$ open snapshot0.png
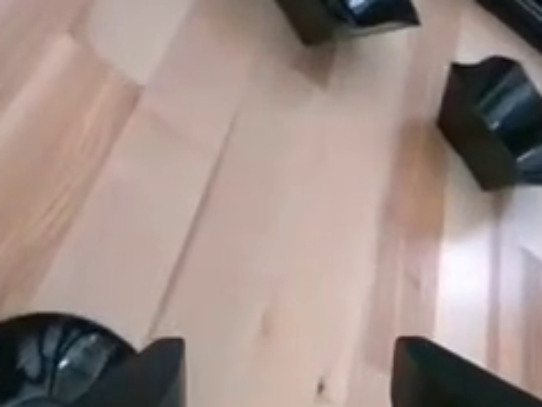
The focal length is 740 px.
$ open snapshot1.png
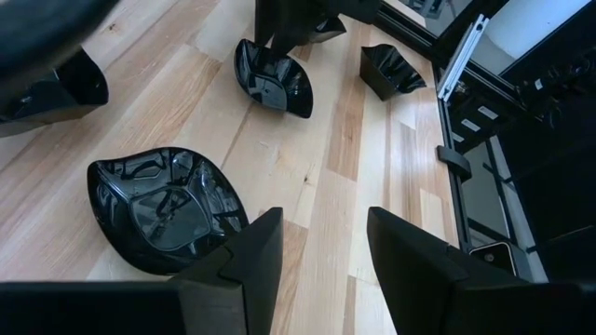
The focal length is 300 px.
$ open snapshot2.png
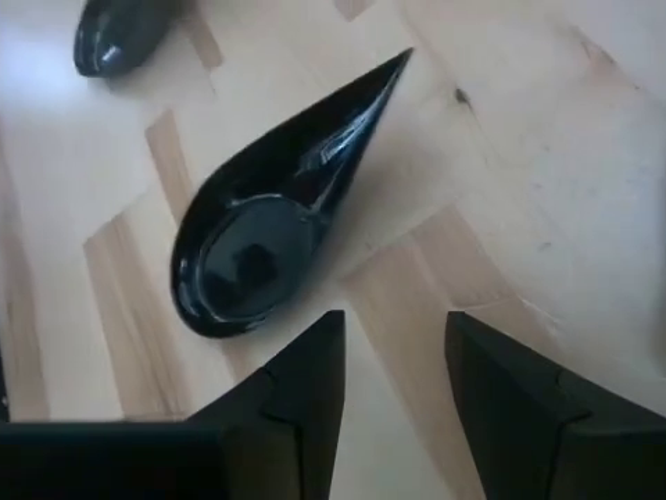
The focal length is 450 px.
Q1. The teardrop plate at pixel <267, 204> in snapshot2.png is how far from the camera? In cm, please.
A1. 10.4 centimetres

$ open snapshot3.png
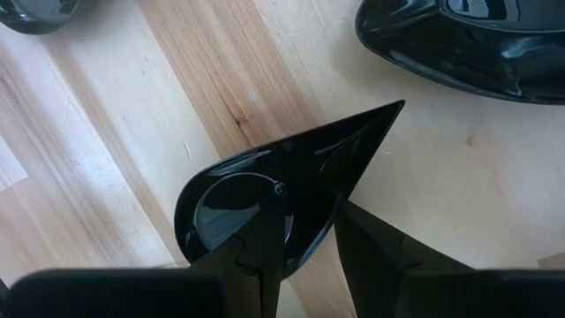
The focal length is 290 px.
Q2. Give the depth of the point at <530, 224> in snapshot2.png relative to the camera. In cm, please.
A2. 8.3 centimetres

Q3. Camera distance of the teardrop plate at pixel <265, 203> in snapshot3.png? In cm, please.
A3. 9.8 centimetres

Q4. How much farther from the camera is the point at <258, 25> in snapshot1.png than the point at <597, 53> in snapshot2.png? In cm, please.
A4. 23.5 centimetres

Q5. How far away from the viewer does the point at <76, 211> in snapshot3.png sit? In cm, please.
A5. 13.7 centimetres

